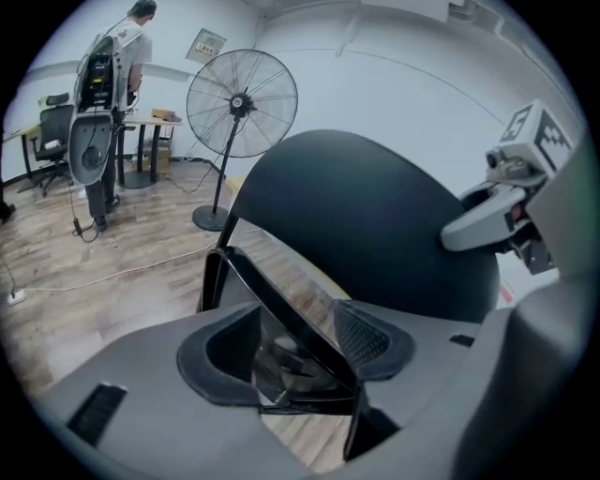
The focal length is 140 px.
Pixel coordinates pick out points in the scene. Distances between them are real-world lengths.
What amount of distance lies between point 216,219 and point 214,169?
1.673 meters

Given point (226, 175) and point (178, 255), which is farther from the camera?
point (226, 175)

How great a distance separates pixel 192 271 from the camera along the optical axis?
0.822 meters

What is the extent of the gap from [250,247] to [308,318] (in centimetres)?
79.9

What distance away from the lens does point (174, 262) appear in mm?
792

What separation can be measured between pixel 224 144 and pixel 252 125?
0.279m

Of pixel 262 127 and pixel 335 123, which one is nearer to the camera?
pixel 262 127

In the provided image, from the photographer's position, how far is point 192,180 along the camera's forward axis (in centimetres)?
167.1

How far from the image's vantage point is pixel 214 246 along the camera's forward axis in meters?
1.075

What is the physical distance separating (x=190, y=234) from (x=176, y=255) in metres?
0.251

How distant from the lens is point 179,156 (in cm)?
189.9

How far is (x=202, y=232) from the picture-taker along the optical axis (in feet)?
3.682

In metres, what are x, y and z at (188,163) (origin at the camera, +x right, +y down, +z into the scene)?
(-2.000, -1.328, 2.025)

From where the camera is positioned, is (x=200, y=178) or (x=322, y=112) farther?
(x=200, y=178)

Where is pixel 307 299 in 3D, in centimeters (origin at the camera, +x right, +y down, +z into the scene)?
(7.0, 52.8, 111.2)

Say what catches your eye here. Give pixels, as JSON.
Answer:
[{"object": "slim black bar", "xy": [281, 310]}, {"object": "backrest", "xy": [375, 224]}]

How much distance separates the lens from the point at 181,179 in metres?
1.558

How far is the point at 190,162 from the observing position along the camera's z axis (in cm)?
208.2
